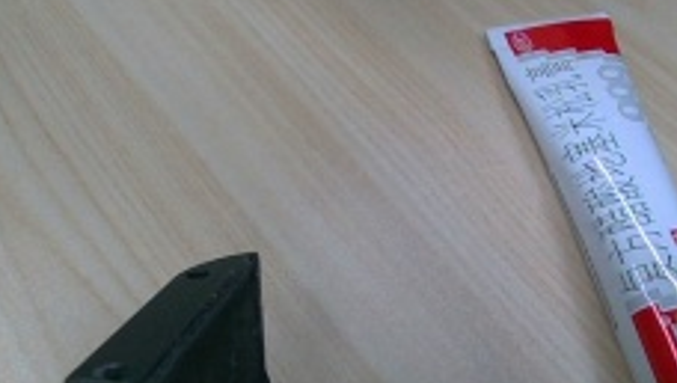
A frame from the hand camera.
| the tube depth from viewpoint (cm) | 13 |
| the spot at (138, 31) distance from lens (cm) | 17 |
